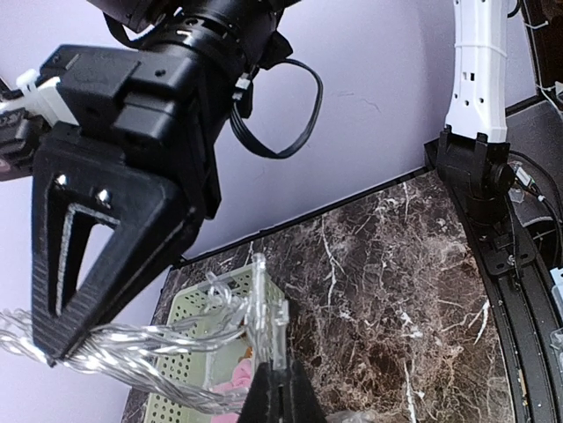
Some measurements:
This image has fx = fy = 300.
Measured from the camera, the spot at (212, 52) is 12 centimetres away.
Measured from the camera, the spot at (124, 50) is 8 centimetres away.
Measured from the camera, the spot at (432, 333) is 31 centimetres away.
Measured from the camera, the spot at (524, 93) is 41 centimetres away.
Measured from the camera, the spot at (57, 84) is 8 centimetres away.
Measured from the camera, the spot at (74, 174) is 9 centimetres away.
